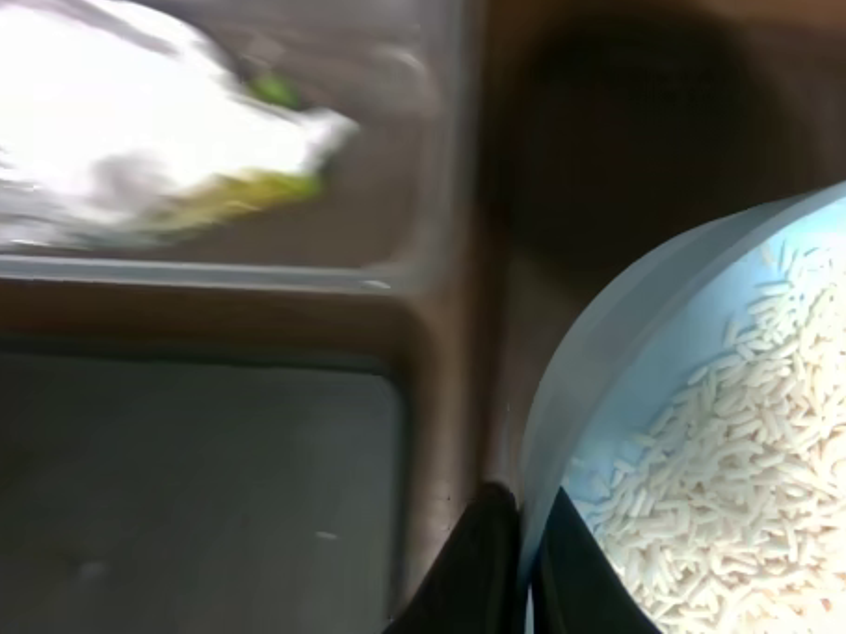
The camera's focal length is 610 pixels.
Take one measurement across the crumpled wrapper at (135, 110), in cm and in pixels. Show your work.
Actual span ≈ 10.0 cm
Opposite edges: (135, 4), (135, 248)
Span in pixels = 248 - 4 = 244 px
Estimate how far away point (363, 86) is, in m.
0.262
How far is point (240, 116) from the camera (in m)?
0.238
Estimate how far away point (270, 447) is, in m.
0.249
